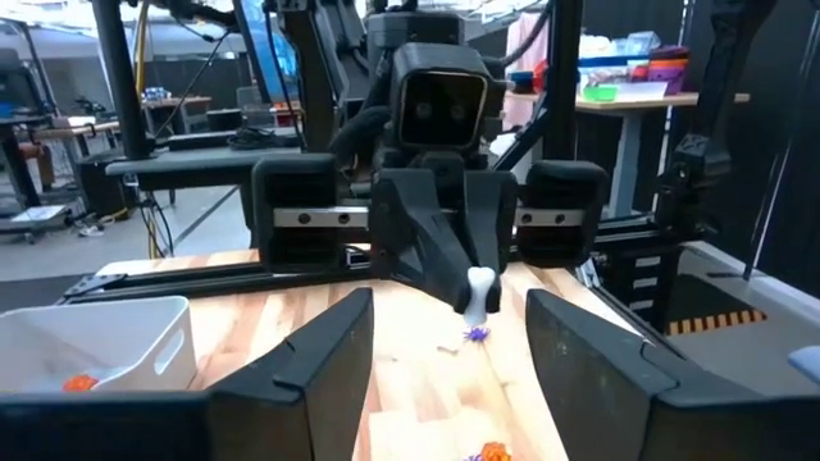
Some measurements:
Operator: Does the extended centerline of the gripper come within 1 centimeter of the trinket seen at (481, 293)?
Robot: no
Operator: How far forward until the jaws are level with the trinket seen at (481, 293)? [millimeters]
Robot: 41 millimeters ahead.
